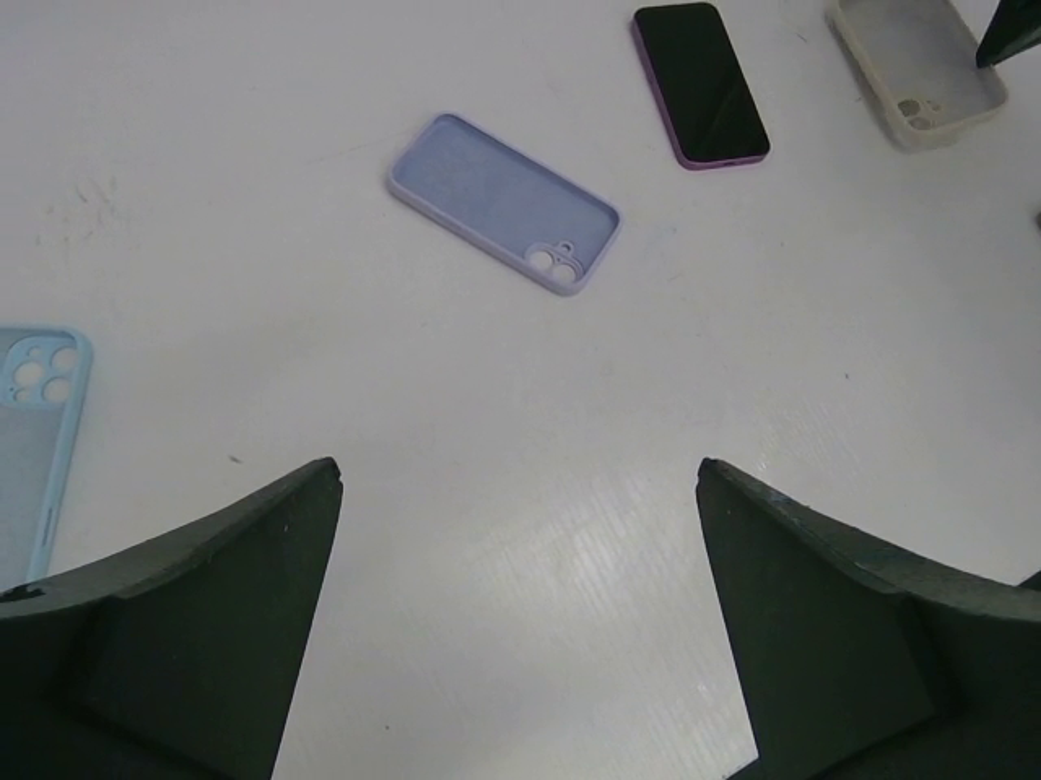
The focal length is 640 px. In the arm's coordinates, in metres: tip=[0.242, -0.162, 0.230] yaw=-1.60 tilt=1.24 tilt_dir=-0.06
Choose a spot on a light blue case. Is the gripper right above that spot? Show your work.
Light blue case: pixel (33, 439)
Where the gripper would land: (484, 565)
Offset right in the image ~ -0.251 m
Offset up in the image ~ 0.064 m
Image right, in the arm's axes = (cos(yaw), sin(yaw)) = (cos(-1.60), sin(-1.60)) = (-0.029, -1.000)
Image up, in the arm's axes = (-sin(yaw), cos(yaw)) = (1.000, -0.029)
Move = offset right * image right + offset up * image up = -0.251 * (-0.029, -1.000) + 0.064 * (1.000, -0.029) = (0.071, 0.249) m
Goal = tip + move = (0.242, -0.162) + (0.071, 0.249) = (0.313, 0.087) m
Distance to move = sqrt(0.071**2 + 0.249**2) = 0.259 m
Lined up (within 0.02 m)? 0.259 >= 0.02, so no
